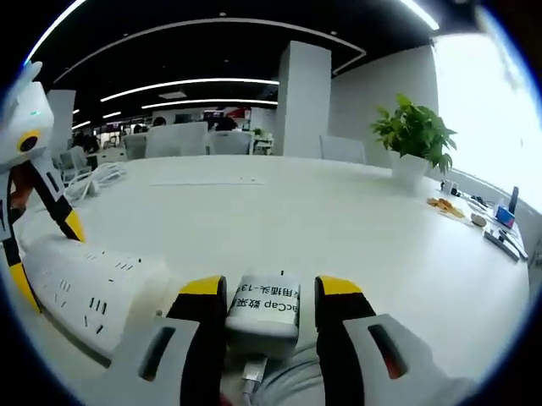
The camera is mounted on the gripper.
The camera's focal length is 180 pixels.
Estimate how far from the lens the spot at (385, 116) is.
20.8in.

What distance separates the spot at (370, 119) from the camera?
89.1in.

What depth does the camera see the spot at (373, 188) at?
18.2in.

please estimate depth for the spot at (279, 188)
14.9in.

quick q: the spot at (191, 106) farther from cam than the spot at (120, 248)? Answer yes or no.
Yes.

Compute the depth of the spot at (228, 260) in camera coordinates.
6.1in.

